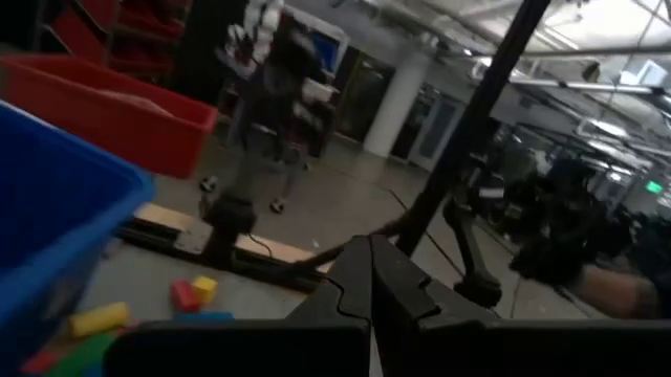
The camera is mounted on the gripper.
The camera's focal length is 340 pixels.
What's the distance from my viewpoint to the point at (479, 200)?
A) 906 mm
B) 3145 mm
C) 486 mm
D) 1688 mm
A) 906 mm

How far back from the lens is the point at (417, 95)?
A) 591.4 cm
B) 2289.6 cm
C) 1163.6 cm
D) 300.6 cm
A) 591.4 cm

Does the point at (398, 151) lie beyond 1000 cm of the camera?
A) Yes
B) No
B) No

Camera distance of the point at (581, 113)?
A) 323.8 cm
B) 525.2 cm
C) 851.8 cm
B) 525.2 cm

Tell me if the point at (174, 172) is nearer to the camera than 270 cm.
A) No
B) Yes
B) Yes

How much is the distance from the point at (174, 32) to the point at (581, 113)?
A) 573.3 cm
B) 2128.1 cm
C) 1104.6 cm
A) 573.3 cm

